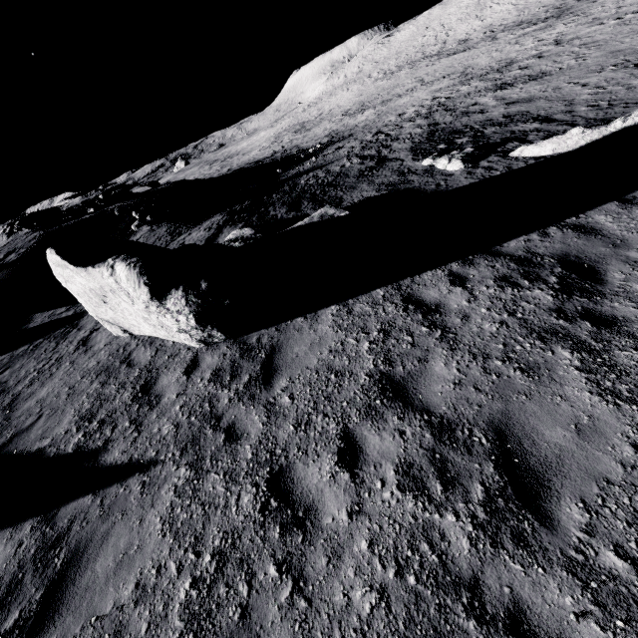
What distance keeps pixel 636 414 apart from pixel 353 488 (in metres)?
3.34

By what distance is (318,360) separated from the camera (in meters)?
5.86

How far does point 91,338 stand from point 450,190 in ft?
39.1

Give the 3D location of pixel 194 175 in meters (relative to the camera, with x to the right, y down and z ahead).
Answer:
(-27.45, -31.64, 70.56)

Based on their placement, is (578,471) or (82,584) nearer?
(578,471)

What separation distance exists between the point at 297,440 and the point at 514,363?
3.33 metres

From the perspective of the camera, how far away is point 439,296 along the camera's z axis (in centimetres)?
623

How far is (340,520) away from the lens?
12.1 ft

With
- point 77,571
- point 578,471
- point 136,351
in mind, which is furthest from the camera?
point 136,351

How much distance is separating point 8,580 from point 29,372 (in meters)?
6.35

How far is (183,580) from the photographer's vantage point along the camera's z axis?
12.2 ft

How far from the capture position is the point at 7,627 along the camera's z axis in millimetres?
3889

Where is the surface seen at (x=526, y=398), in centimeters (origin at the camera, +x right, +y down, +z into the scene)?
(269, 103, 413)

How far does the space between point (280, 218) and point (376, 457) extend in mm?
11356

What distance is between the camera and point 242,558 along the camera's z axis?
3711 mm

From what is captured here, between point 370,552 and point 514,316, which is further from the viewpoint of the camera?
point 514,316

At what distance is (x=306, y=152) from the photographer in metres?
27.3

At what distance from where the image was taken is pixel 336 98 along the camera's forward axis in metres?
60.6

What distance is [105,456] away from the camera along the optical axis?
18.4 feet

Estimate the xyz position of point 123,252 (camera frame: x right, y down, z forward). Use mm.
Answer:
(-4488, -1519, 7309)

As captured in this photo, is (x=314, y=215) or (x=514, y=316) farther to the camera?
(x=314, y=215)

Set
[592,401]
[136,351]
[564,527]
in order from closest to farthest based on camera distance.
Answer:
[564,527] → [592,401] → [136,351]

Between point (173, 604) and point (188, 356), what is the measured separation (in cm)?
456
